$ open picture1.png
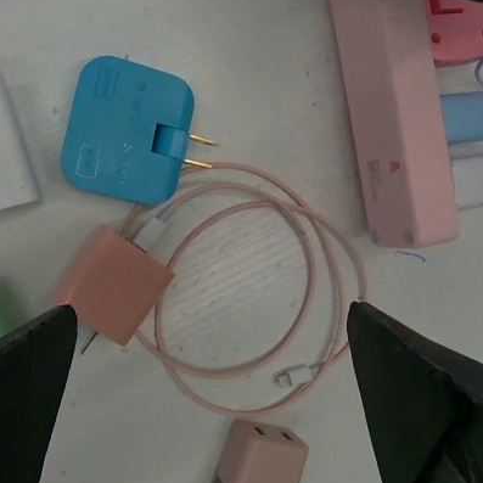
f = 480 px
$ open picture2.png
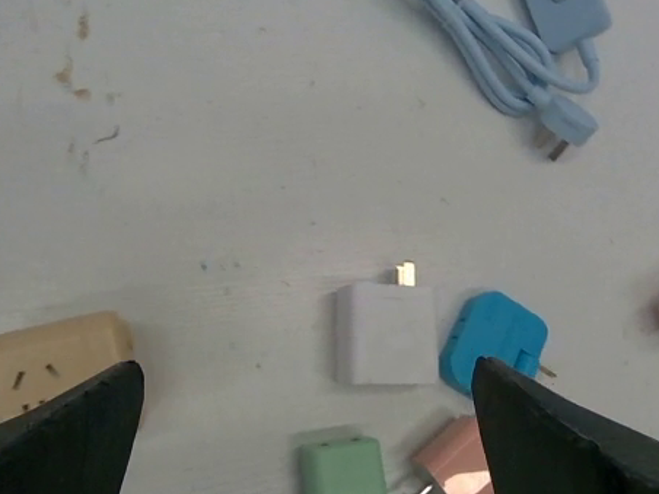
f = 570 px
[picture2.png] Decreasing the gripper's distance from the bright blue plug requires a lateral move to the right.
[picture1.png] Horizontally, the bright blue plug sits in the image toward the left.
